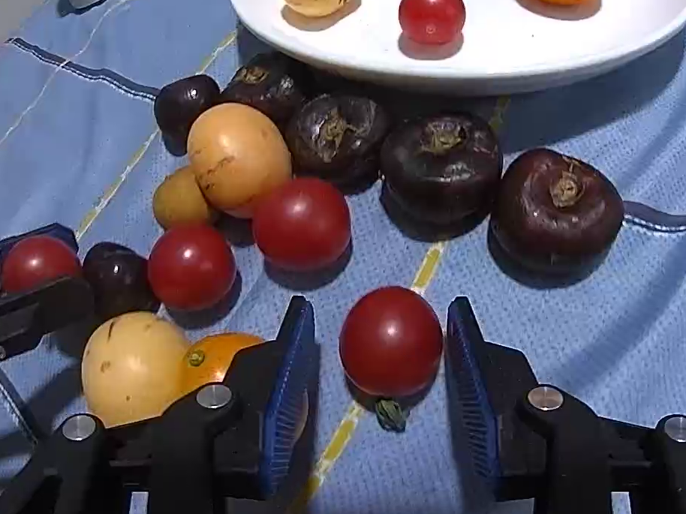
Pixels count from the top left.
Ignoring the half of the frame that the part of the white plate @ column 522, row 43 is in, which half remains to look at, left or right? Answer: Left.
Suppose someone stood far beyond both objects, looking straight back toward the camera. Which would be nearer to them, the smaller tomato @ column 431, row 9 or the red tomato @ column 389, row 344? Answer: The smaller tomato.
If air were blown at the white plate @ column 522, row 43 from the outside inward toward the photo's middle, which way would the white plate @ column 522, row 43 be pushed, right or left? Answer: Left.
